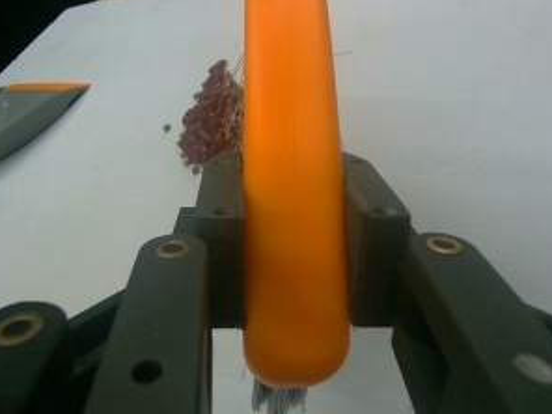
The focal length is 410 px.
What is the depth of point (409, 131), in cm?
22.1
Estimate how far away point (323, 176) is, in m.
0.090
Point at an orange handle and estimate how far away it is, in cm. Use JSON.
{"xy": [295, 222], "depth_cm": 8.8}
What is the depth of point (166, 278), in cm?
6.7
